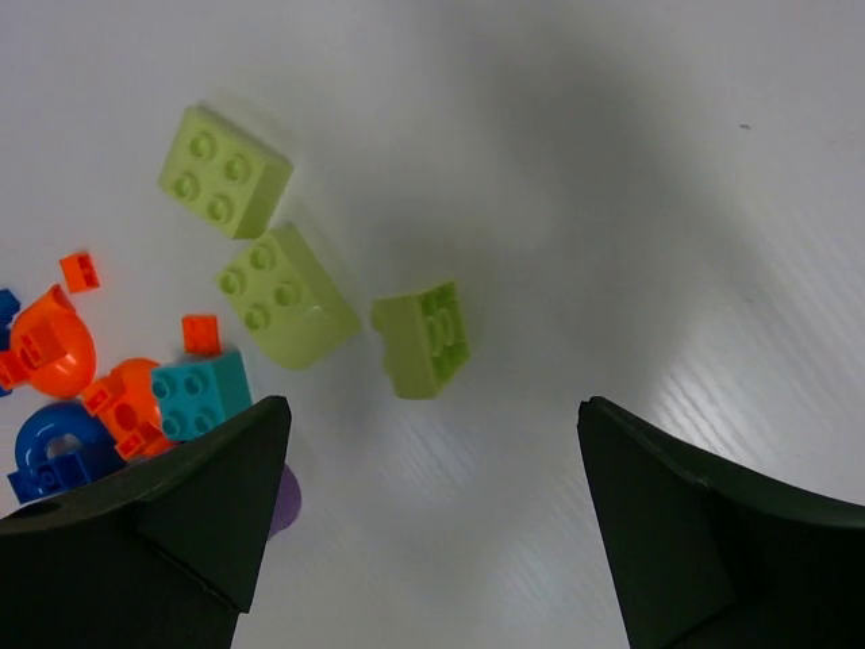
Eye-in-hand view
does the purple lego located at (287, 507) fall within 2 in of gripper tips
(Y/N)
N

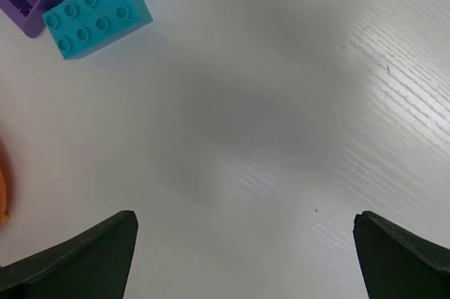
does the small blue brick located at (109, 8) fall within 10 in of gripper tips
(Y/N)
Y

